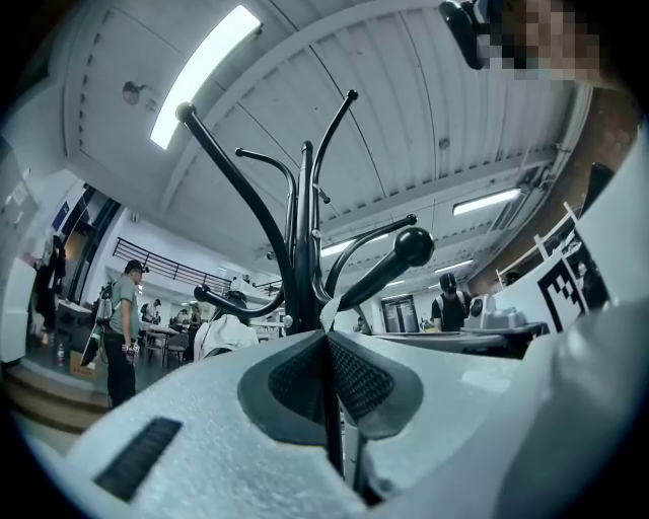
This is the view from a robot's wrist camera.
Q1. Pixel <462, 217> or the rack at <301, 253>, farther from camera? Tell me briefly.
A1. Pixel <462, 217>.

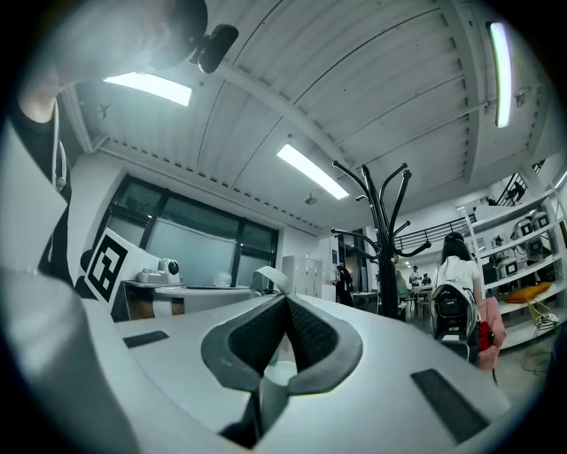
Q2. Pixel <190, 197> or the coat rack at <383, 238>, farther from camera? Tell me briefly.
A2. Pixel <190, 197>.

